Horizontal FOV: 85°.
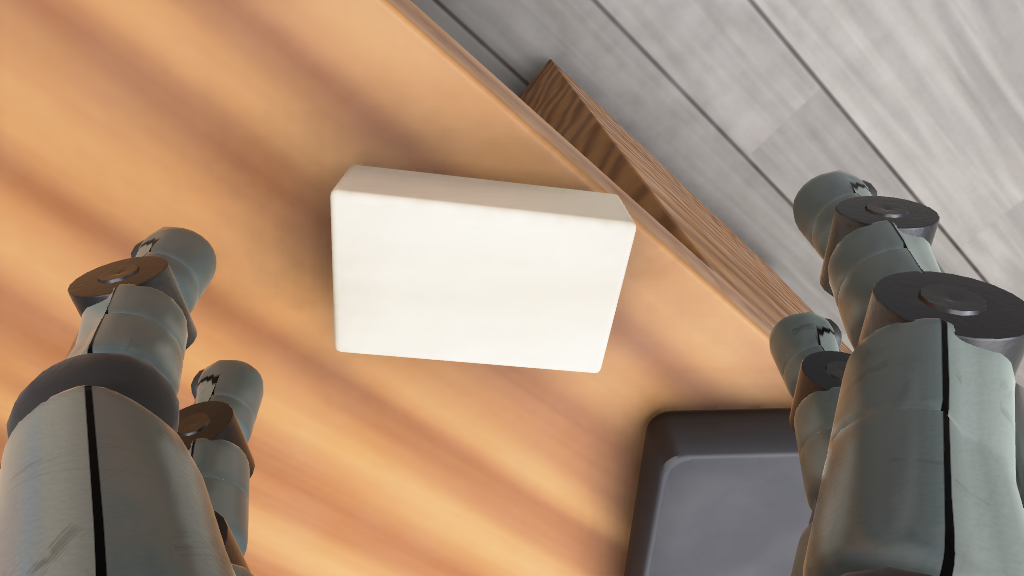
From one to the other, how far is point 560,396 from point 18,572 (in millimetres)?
169

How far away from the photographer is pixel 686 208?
0.442 meters

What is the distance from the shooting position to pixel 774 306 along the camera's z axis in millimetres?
331

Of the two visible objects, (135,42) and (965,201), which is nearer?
(135,42)

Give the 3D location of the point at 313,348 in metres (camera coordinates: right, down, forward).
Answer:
(-0.068, 0.021, 0.191)

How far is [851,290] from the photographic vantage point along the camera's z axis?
8.8 centimetres

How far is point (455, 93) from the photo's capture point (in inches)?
6.00

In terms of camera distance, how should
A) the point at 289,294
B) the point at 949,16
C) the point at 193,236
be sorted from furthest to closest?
1. the point at 949,16
2. the point at 289,294
3. the point at 193,236

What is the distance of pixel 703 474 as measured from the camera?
0.223 m

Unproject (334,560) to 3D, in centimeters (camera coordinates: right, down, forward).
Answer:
(-7.8, 12.0, 24.6)

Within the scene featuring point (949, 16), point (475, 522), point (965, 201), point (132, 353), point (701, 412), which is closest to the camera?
point (132, 353)

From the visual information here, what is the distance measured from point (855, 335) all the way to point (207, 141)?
163mm

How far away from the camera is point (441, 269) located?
150 mm

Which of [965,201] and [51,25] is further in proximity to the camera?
[965,201]

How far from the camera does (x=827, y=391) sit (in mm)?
115

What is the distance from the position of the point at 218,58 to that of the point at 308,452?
0.141 m

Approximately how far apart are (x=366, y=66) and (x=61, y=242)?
0.110 metres

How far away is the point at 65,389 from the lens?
0.071 m

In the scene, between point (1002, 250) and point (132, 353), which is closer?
point (132, 353)

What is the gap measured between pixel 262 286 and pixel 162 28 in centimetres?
7.6

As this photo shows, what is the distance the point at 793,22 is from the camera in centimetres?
83.6

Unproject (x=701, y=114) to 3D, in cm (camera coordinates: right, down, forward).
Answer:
(30.5, -28.0, 89.7)

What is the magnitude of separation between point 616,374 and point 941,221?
1099 millimetres
